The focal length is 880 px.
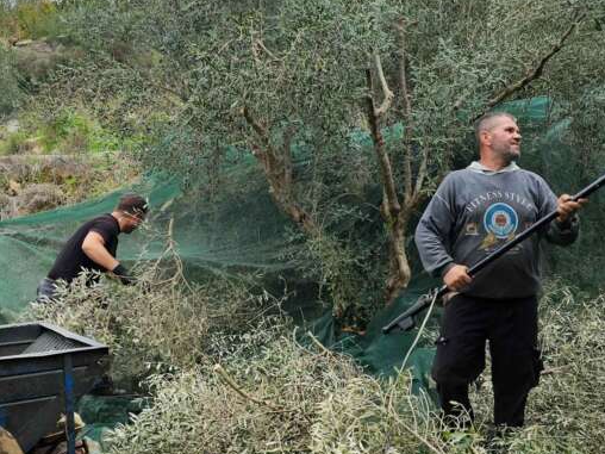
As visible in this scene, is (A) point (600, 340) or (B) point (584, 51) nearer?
(A) point (600, 340)

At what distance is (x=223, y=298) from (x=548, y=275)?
257cm

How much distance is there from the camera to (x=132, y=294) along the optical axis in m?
6.47

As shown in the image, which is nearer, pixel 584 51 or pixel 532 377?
pixel 532 377

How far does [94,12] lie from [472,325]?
4612 mm

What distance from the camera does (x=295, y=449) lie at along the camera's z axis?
13.2ft

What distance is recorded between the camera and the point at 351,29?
620cm

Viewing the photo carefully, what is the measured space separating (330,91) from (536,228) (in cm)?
280

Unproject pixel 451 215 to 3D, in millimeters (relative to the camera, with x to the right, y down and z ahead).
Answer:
(743, -56, 4422)

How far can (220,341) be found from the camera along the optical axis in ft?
21.7

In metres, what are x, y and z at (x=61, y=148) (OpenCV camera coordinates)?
(-3.92, -1.27, 14.38)

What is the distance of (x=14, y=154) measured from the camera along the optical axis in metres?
14.8

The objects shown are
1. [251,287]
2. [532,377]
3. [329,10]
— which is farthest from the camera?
[251,287]

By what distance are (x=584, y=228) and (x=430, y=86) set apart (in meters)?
1.64

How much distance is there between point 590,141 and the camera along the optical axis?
710cm

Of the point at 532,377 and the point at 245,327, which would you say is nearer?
the point at 532,377

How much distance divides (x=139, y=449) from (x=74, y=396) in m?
0.86

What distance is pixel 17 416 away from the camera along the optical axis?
150 inches

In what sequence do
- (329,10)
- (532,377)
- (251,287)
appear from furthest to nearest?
(251,287) > (329,10) > (532,377)

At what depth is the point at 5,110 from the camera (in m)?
18.9

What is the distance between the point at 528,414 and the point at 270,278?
3.13 meters

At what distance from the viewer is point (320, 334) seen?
23.8 feet

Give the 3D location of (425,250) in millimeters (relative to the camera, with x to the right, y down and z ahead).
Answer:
(600, 119, 4311)
